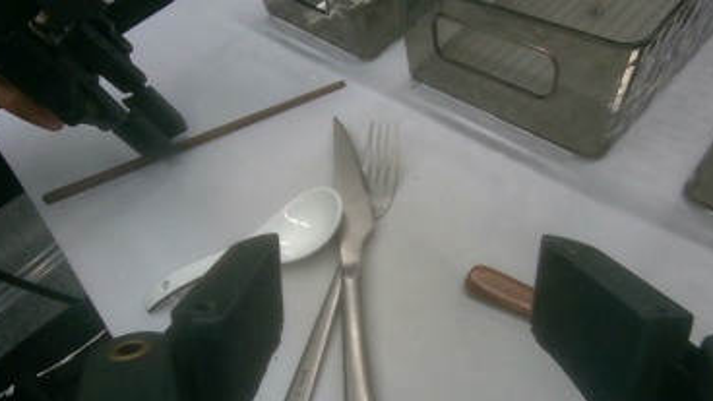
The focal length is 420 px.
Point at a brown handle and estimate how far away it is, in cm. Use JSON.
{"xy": [489, 283], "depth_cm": 21.0}
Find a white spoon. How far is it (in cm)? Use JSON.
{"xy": [305, 221], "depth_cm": 24.8}
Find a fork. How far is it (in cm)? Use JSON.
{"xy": [380, 155], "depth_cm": 28.3}
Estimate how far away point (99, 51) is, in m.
0.28
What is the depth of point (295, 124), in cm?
31.6
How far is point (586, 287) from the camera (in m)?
0.08
